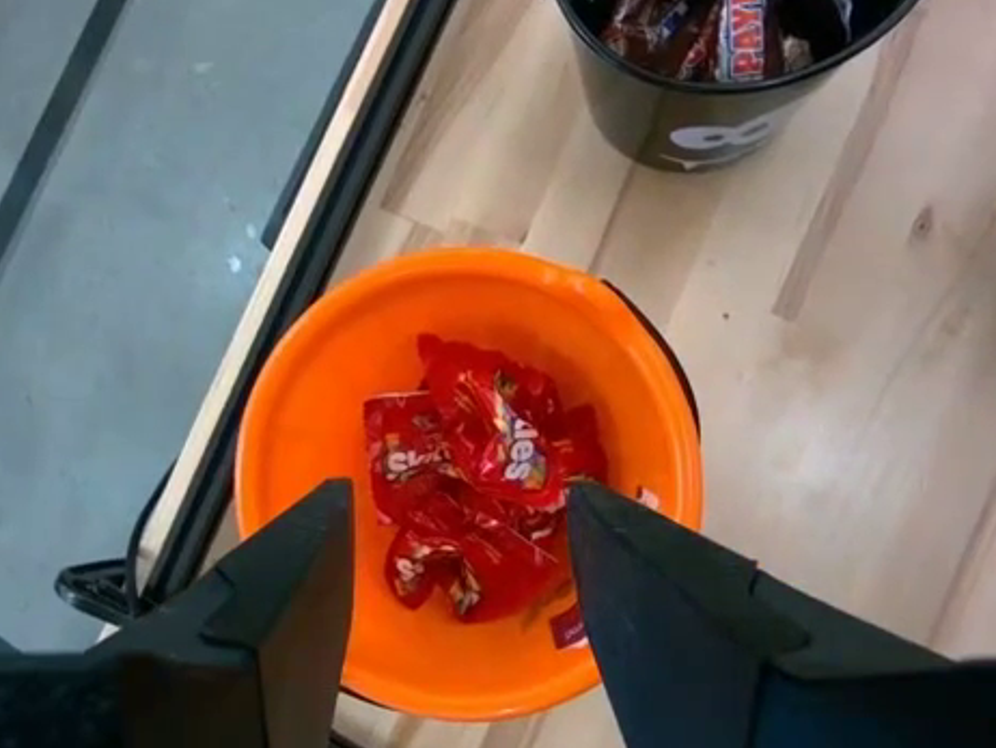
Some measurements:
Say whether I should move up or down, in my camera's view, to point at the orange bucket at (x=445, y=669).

Down.

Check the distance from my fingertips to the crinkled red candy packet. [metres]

0.194 metres.

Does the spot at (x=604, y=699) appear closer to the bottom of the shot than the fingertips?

Yes.

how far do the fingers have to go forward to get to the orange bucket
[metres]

0.113 metres.

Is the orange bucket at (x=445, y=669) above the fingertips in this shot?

No.

